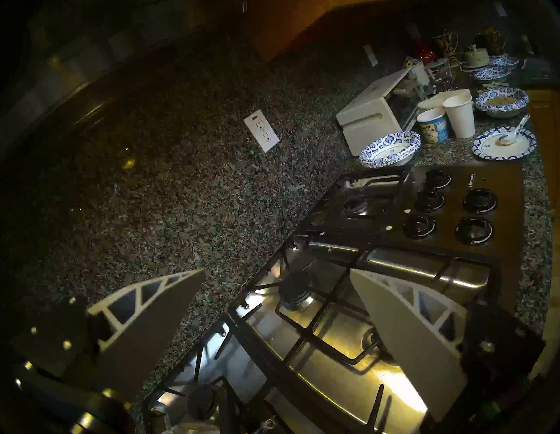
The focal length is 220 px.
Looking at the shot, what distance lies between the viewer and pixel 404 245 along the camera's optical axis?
38.9 centimetres

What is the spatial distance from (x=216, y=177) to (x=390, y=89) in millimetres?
639

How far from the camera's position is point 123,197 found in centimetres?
43.4

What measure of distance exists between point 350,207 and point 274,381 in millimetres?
443

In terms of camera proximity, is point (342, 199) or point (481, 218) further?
point (342, 199)

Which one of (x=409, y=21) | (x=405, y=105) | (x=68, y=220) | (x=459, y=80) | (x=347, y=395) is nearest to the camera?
(x=347, y=395)

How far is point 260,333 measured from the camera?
16.65 inches

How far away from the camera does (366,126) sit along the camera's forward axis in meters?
0.728

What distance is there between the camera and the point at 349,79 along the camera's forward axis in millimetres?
850

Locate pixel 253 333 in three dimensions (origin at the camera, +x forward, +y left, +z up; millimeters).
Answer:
(423, 54, -238)

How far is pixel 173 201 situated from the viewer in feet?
1.631

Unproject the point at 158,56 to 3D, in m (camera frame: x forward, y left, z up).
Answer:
(0.424, 0.283, 0.373)

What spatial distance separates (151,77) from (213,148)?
0.222m

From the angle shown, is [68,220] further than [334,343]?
Yes

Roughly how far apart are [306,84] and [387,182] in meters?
0.440

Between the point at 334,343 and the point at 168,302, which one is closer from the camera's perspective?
the point at 168,302

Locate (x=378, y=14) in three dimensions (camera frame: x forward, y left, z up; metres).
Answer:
(0.703, -0.406, 0.826)

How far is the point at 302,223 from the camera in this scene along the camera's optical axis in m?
0.633

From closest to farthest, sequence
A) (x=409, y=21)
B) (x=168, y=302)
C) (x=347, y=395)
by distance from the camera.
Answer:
(x=168, y=302), (x=347, y=395), (x=409, y=21)

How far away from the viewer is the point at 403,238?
406 mm

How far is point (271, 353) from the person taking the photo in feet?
1.195

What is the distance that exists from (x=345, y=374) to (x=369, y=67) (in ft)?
3.976

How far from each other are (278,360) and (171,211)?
0.392 metres
